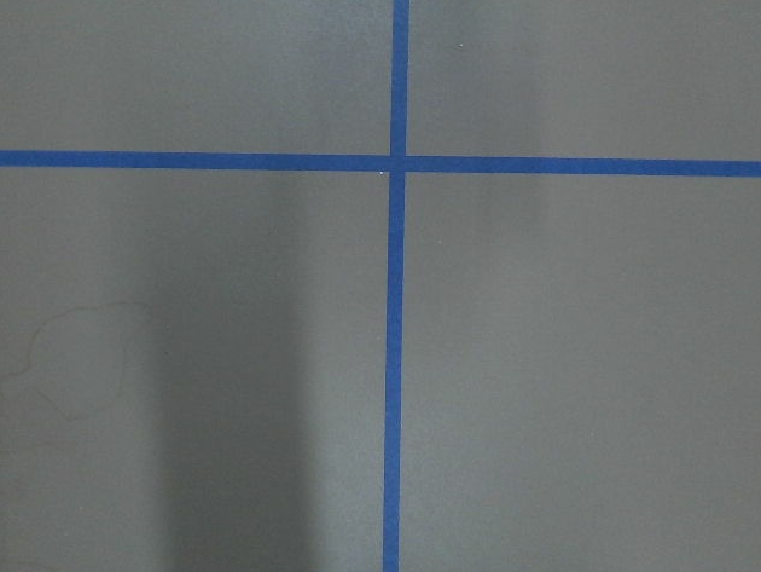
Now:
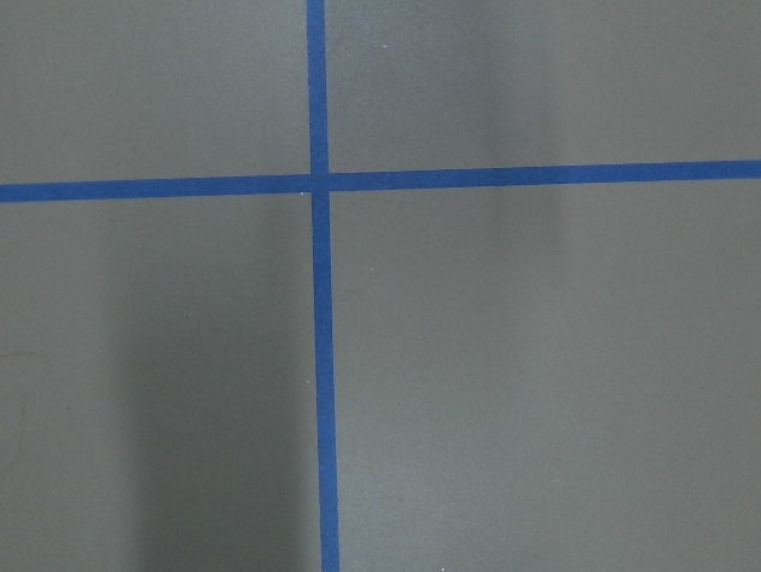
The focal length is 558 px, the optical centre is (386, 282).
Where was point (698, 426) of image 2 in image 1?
[717, 392]
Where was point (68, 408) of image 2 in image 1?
[164, 352]
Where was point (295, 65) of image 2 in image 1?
[379, 58]
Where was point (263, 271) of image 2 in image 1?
[343, 239]
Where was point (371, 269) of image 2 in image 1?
[438, 242]
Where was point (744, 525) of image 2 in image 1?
[752, 481]
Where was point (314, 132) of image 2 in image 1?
[394, 118]
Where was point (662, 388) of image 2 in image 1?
[687, 358]
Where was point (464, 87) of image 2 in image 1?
[528, 84]
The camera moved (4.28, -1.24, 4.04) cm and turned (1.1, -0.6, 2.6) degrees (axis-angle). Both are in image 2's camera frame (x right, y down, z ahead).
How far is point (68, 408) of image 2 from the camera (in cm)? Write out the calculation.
Same point in image 1: (164, 352)
Lens distortion: small
Corrected for the turn = (164, 352) rotated by (-1.1, 0.6, -2.6) degrees = (174, 372)
Shift in x = 174 - 68 = 106 px
Pixels from centre = 174 - 386 = -212 px
Depth = (focal length * move right - pixels from centre * move ahead) / shift = (558 * 4.28 - (-212) * 4.04) / 106 = (2388.24 - (-856.48)) / 106 = 3244.72 / 106 = 30.6 cm
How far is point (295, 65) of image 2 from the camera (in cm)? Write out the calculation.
Same point in image 1: (379, 58)
Lens distortion: small
Corrected for the turn = (379, 58) rotated by (-1.1, 0.6, -2.6) degrees = (375, 71)
Shift in x = 375 - 295 = 80 px
Pixels from centre = 375 - 386 = -11 px
Depth = (focal length * move right - pixels from centre * move ahead) / shift = (558 * 4.28 - (-11) * 4.04) / 80 = (2388.24 - (-44.44)) / 80 = 2432.68 / 80 = 30.4 cm
